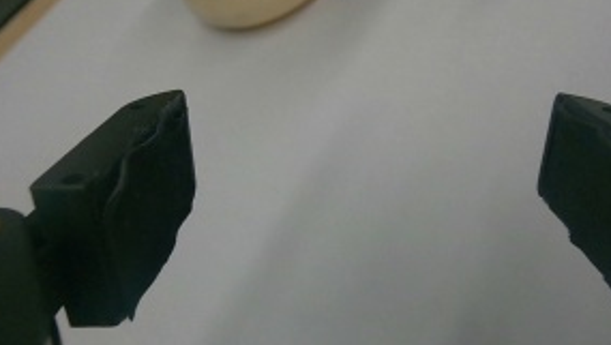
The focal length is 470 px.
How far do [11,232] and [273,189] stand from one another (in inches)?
5.47

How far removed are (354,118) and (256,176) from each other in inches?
2.04

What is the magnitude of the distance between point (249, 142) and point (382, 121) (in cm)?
6.6

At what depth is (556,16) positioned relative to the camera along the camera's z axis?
0.191m

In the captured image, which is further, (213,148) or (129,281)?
(213,148)

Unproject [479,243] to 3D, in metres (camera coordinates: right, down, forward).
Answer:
(0.060, 0.024, 0.159)

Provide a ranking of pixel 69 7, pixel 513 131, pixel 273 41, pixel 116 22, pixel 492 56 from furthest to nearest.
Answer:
pixel 69 7 → pixel 116 22 → pixel 273 41 → pixel 492 56 → pixel 513 131

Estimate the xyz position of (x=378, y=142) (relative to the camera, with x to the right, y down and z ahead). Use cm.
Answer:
(3.1, -1.3, 19.6)

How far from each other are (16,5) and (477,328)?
1780 millimetres

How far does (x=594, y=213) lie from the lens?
0.084 meters

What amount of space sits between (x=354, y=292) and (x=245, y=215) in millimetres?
62

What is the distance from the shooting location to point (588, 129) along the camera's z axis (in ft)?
0.273

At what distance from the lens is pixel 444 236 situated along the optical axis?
165 millimetres

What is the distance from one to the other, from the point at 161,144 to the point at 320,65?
0.155m

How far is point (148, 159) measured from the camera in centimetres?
8.7

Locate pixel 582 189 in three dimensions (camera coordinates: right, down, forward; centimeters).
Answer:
(5.4, 0.3, 8.7)

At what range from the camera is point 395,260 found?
168 millimetres

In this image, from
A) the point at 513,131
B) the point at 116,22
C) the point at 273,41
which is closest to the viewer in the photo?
the point at 513,131

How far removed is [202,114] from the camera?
0.820ft

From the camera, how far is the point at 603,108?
0.285 feet

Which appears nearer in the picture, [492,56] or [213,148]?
[492,56]

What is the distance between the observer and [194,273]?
0.660 ft
